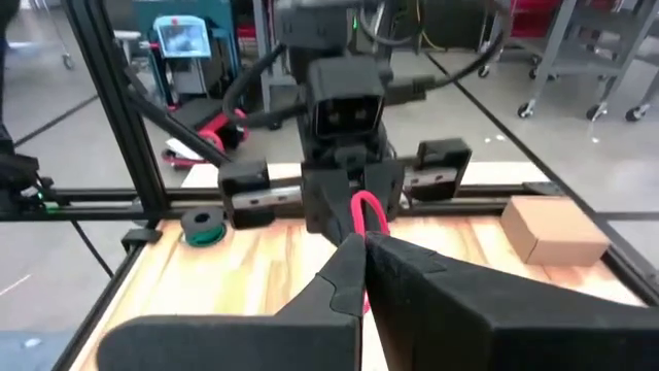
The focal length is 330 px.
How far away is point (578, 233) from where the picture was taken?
49.0 centimetres

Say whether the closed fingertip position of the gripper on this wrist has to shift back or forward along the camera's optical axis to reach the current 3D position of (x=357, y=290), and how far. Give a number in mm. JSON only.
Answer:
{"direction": "back", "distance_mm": 41}

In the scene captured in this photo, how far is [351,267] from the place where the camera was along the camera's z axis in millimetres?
79

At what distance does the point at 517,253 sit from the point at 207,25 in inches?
83.74

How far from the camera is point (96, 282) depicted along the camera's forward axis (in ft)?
4.447

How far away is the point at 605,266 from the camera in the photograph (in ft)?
1.641

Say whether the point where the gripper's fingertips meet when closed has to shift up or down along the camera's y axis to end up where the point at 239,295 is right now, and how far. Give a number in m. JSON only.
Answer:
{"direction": "down", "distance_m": 0.131}

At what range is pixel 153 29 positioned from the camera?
2.008 metres

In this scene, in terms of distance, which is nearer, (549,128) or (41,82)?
(549,128)

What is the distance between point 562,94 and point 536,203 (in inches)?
131.18

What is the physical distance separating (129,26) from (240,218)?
280.6 cm

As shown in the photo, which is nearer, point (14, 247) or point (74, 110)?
point (14, 247)

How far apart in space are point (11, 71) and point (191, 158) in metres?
3.339

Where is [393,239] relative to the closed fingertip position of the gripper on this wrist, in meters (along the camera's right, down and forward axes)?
(0.007, -0.004, -0.015)

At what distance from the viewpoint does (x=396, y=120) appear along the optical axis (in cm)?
271.8

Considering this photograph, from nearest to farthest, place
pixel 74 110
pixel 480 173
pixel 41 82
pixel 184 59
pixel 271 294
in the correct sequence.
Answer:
pixel 271 294, pixel 480 173, pixel 184 59, pixel 74 110, pixel 41 82

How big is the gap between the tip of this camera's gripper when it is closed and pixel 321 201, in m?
0.119

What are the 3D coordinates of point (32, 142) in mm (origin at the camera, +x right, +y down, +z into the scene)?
(-2114, -314, 2336)

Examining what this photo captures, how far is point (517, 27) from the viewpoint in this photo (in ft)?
12.093

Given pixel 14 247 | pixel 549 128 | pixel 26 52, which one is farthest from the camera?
pixel 26 52

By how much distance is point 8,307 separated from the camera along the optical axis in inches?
49.66

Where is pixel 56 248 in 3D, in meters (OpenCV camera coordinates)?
(-1.260, 0.283, 1.511)

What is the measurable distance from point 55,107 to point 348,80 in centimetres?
358.7

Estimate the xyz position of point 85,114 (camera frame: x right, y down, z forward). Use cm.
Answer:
(-202.5, -59.6, 272.8)

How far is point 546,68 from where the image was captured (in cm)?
267.7

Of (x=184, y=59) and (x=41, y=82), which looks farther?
(x=41, y=82)

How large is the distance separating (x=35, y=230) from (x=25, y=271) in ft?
0.958
